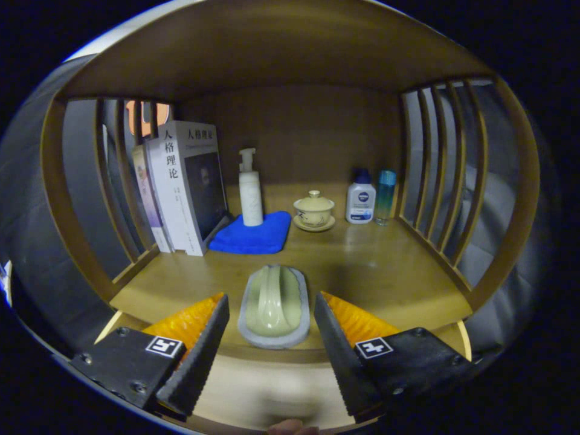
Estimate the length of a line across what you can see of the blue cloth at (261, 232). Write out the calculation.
Physical size ≈ 14.0 cm
Edges: (215, 236), (288, 231)
Size in the image = √((288 − 215)² + (236 − 231)²) = 73 px
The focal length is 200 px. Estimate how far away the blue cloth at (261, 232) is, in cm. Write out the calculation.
Distance from the camera = focal length × physical size / size in the image = 200 × 14.0 / 73 = 38.4 cm
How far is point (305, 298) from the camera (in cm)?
19.3
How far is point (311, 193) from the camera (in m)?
0.391
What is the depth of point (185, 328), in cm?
8.7
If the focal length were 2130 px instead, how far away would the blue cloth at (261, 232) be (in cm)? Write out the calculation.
Distance from the camera = focal length × physical size / size in the image = 2130 × 14.0 / 73 = 408.5 cm
